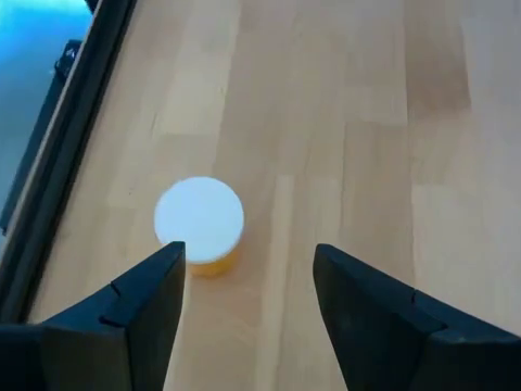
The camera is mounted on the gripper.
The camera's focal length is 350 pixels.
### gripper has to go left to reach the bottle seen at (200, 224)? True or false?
true

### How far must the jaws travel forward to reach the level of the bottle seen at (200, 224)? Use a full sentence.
The gripper's remaining advance to be level with the bottle seen at (200, 224) is 6.2 cm.

